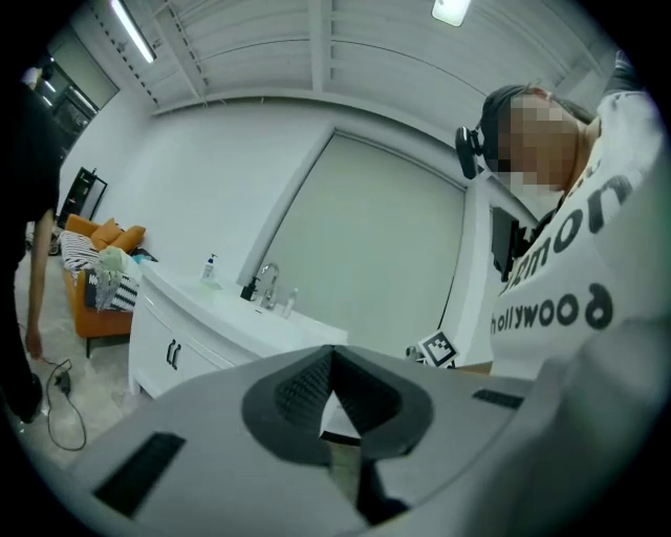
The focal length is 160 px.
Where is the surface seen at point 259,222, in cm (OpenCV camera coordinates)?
(-51.1, -31.6, 100.6)

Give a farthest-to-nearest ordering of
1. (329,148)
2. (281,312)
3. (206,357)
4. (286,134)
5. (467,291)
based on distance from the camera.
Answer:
1. (329,148)
2. (286,134)
3. (467,291)
4. (281,312)
5. (206,357)

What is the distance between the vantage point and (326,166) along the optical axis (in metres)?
1.305

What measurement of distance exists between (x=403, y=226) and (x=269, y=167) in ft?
3.934

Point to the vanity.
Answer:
[184, 331]

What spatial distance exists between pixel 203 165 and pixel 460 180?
262.2 centimetres

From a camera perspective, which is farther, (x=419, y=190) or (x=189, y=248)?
(x=419, y=190)

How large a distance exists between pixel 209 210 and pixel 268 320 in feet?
3.288

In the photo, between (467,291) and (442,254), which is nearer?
(467,291)

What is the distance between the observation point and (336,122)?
1.272 meters

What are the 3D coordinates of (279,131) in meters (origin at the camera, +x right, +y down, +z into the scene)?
(-0.512, -1.293, 1.167)

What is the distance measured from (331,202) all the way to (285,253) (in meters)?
0.556

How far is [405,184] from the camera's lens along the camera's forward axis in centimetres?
131.7

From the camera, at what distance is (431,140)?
1.216 m

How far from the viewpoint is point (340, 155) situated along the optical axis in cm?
133.1

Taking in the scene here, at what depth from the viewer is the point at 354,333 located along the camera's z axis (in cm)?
112.3

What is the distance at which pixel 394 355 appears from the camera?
1120 millimetres

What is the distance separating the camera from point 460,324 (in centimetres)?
99.2
